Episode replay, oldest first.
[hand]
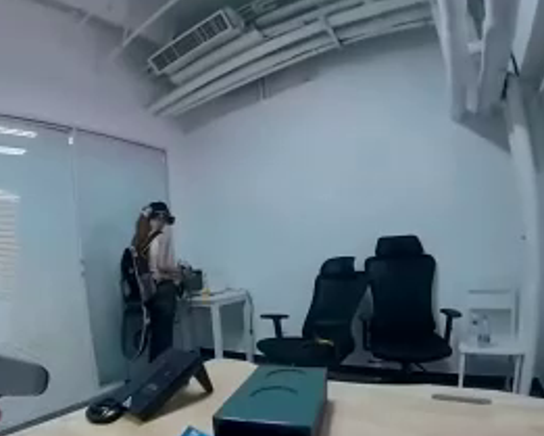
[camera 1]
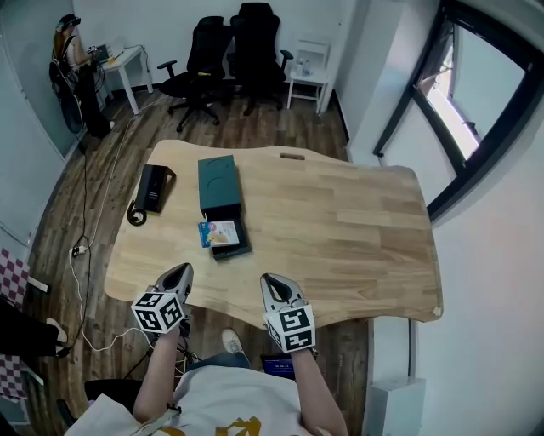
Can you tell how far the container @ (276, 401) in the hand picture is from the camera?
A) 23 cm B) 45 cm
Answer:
B
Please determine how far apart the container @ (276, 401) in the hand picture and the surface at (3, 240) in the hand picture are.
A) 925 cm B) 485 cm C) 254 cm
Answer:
C
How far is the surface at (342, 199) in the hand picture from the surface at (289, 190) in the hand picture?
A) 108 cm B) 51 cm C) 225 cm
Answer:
B
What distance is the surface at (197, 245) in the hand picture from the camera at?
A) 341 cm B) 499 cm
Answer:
A
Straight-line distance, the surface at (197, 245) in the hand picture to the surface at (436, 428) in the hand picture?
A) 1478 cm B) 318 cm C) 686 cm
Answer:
B
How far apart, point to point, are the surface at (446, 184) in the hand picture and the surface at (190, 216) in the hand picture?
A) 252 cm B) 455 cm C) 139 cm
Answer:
A
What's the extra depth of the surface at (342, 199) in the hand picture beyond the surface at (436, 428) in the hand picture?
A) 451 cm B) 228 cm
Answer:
B
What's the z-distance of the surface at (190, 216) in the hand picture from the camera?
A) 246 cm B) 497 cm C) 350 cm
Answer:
C
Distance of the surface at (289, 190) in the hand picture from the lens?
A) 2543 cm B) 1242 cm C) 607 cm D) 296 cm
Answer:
D
